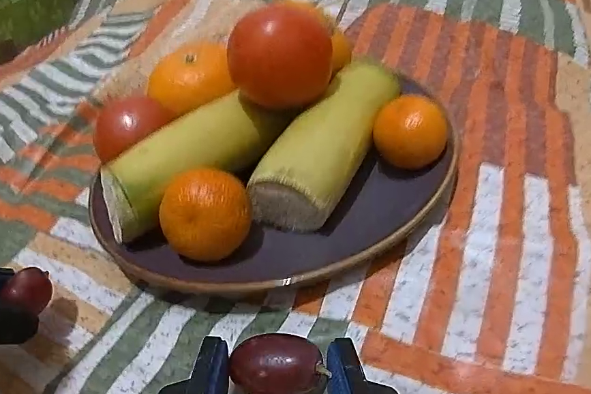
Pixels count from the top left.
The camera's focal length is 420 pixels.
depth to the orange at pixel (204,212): 0.159 meters
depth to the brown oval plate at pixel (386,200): 0.174 meters
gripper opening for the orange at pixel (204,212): 0.037 meters
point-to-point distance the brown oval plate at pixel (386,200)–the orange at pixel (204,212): 0.076 meters
